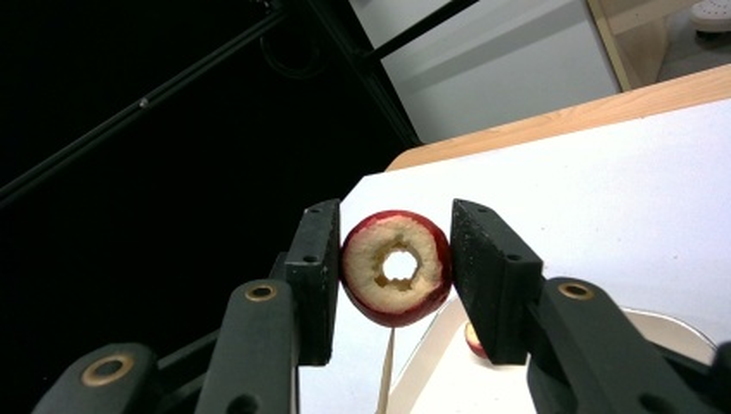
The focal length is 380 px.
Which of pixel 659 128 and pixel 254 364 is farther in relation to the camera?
pixel 659 128

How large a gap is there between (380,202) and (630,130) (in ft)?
0.964

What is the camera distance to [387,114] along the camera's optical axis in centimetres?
142.7

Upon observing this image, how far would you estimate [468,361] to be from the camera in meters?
0.237

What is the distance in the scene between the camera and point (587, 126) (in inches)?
15.25

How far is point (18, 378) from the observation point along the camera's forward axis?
2.922 ft

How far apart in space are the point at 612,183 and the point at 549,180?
56 mm

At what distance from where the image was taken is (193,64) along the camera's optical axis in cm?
109.9

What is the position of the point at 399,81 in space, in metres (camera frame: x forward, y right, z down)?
(1.765, 0.162, -0.587)

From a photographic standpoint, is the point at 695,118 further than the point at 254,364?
Yes

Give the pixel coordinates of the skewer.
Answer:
[385, 370]

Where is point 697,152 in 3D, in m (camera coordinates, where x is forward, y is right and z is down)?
(0.258, 0.231, -0.037)

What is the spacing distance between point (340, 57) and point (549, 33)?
0.737 meters

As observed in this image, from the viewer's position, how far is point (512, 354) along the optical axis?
7.4 centimetres

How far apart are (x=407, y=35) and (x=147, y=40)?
764 millimetres

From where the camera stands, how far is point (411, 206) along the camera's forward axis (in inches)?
17.95

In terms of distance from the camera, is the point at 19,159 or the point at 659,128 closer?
the point at 659,128

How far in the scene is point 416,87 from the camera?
1.733 meters

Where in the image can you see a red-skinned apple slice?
(397, 266)
